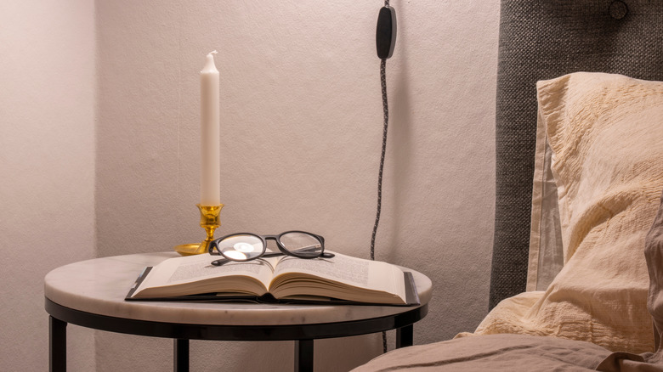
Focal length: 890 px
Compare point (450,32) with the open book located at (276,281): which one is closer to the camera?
the open book located at (276,281)
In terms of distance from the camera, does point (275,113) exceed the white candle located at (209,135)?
yep
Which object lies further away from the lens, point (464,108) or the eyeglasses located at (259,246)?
point (464,108)
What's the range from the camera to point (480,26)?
125.0 cm
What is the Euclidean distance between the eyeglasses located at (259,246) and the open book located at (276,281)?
11.1 cm
